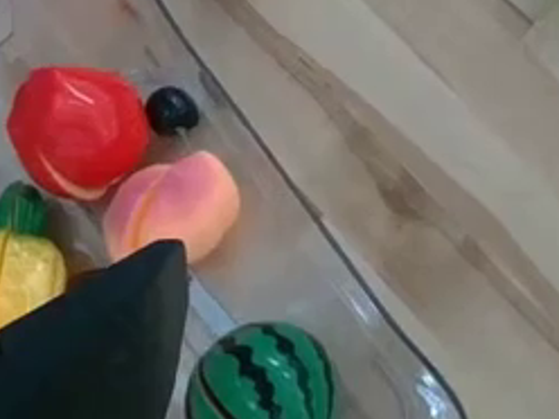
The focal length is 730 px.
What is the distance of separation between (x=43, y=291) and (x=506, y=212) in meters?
0.21

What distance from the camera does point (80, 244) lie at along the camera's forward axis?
369 millimetres

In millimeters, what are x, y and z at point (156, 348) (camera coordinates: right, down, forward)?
(-15, 17, 95)

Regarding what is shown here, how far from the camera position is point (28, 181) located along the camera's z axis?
380 mm

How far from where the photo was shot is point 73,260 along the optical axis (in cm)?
36.7

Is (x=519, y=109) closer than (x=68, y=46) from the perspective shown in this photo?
Yes

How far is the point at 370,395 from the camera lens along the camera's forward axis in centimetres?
33.4

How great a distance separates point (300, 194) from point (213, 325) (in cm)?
7.3

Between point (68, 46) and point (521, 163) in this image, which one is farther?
point (68, 46)

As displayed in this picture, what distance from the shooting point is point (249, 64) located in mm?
376

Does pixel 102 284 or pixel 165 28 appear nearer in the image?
pixel 102 284

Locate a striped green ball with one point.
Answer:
(258, 397)

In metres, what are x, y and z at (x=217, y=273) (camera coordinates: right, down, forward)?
(-0.028, 0.030, 0.356)

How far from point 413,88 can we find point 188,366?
6.70 inches

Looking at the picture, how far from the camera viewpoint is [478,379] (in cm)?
32.8

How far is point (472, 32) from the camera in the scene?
0.36 m

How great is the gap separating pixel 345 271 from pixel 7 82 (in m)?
0.20

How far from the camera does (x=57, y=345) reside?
2.96 inches
